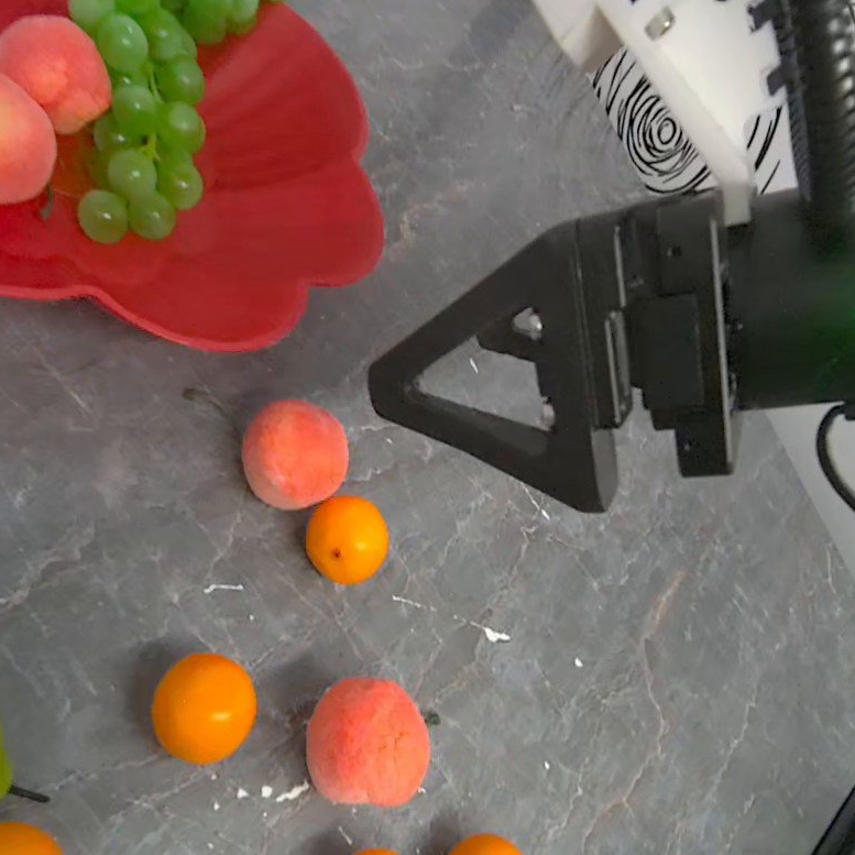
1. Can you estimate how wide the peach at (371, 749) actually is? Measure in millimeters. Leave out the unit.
41
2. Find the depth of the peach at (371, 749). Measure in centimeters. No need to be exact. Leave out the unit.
25
